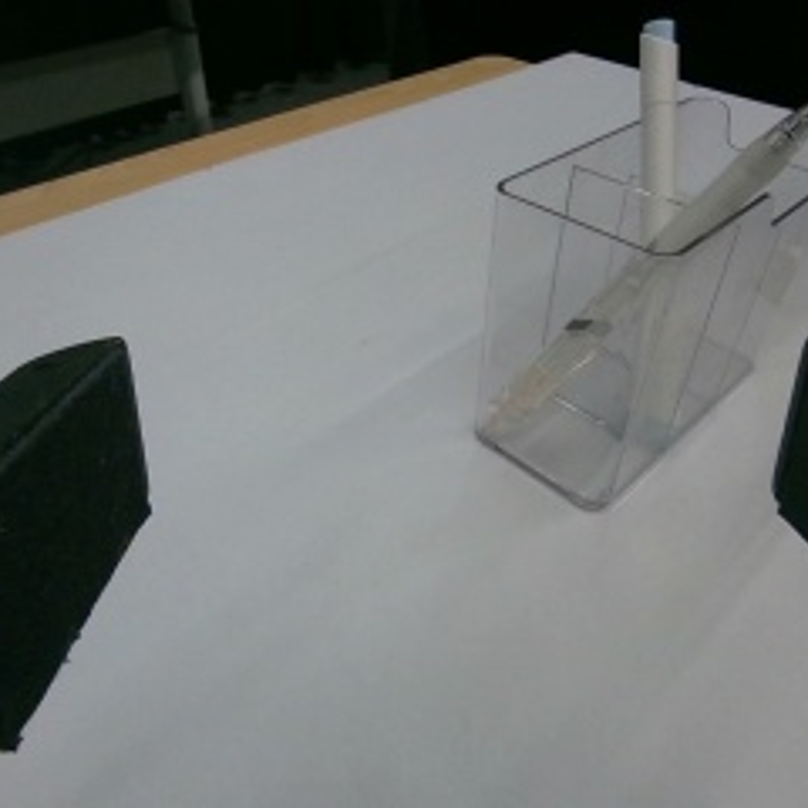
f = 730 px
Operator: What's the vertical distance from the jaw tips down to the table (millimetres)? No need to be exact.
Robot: 123 mm
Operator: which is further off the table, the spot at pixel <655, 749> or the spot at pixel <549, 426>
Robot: The spot at pixel <549, 426>
